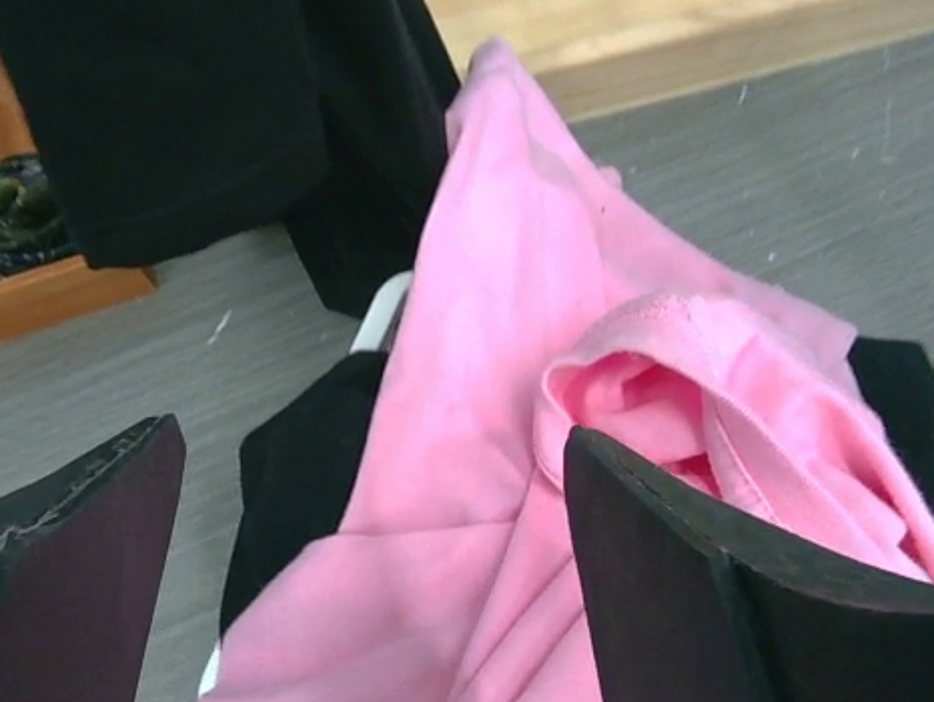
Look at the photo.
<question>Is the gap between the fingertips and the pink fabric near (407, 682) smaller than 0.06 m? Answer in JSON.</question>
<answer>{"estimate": false}</answer>
